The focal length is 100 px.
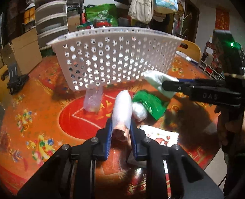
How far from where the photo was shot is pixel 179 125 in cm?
15.4

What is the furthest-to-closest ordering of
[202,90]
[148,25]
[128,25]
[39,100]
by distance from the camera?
[128,25] > [148,25] > [39,100] > [202,90]

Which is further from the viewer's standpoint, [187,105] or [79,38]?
[187,105]

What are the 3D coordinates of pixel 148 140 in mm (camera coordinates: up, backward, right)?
(-36, -77, 23)

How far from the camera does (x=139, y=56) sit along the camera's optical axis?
174 millimetres

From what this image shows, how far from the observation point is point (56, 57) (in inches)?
15.77

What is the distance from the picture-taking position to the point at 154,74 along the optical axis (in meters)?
0.17

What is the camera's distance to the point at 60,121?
5.93 inches

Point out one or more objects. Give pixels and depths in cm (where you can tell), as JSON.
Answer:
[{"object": "green foil packet", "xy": [149, 104], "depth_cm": 15.9}, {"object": "small white wrapped ball", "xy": [138, 111], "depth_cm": 14.4}, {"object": "white perforated basket", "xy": [116, 59], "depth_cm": 16.4}, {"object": "clear plastic bag", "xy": [93, 100]}, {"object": "pink-white foam roll", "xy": [122, 110], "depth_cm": 12.5}, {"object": "white printed sachet", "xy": [160, 136], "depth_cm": 13.0}]

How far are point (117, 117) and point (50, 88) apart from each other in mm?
222

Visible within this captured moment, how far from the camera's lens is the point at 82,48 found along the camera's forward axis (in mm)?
128

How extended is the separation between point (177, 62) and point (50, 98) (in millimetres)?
505

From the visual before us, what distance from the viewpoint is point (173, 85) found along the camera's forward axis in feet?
0.48

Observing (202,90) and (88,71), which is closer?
(202,90)

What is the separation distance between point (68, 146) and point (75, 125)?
9.1cm

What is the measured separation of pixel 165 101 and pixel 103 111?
0.391 ft

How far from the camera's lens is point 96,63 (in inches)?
6.20

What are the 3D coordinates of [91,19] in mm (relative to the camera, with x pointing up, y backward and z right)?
(885, -765, -342)
